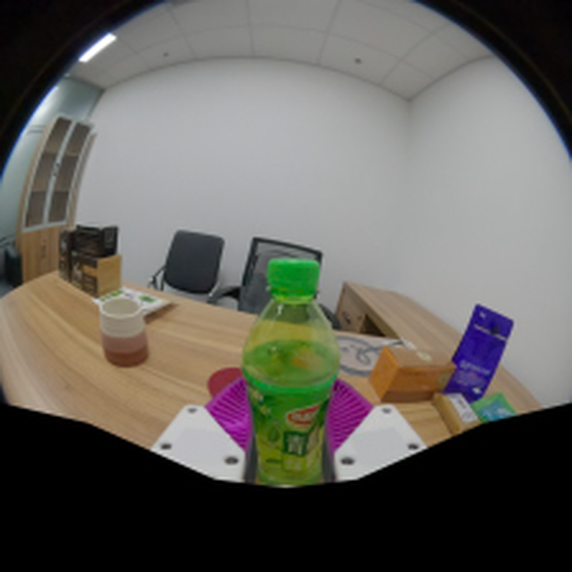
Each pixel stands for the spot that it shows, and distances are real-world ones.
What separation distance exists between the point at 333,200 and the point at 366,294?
759 mm

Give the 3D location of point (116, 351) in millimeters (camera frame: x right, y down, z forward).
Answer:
(-236, 91, 227)

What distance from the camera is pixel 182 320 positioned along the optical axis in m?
0.429

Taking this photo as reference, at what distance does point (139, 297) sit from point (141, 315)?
0.252 m

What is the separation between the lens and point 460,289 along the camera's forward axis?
83.9 centimetres

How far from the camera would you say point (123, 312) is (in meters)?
0.280

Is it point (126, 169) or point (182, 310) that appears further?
point (126, 169)

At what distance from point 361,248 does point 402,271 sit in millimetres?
346

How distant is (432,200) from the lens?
43.73 inches

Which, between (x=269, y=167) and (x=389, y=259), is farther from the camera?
(x=389, y=259)

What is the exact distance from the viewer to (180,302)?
511 mm

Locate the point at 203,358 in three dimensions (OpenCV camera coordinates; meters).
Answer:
(-0.137, 0.120, 0.329)

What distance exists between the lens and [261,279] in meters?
1.125

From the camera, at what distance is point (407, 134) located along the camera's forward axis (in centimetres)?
132.8

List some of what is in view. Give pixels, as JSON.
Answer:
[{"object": "clear cup", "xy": [123, 328]}, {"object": "counter", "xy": [52, 346]}]

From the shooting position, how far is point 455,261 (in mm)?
896

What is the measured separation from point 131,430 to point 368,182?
1.756 meters
